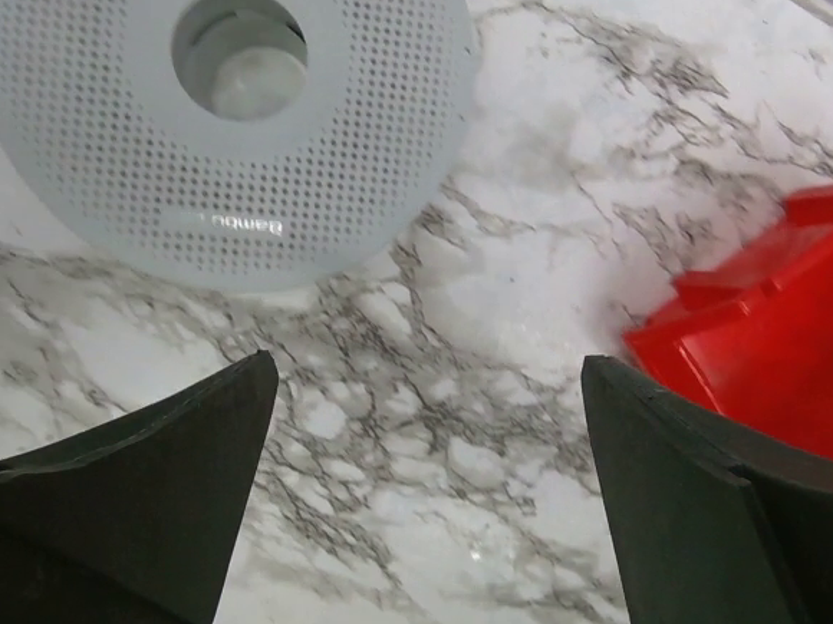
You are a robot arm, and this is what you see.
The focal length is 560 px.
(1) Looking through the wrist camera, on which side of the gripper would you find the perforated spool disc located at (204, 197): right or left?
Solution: Left
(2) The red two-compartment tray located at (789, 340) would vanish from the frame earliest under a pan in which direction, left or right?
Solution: Left
